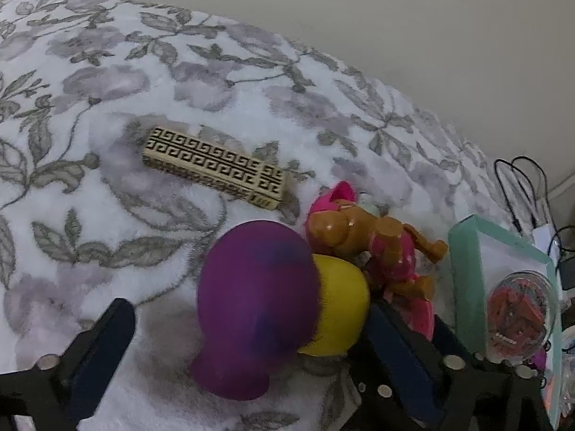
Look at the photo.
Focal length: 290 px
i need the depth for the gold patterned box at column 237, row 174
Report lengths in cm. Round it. Depth: 15 centimeters.
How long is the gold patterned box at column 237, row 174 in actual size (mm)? Probably 79 millimeters.
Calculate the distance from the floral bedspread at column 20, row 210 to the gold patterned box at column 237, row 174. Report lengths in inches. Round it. Estimated: 5 inches.
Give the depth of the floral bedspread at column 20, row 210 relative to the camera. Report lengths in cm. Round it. I'd estimate 12 centimeters.
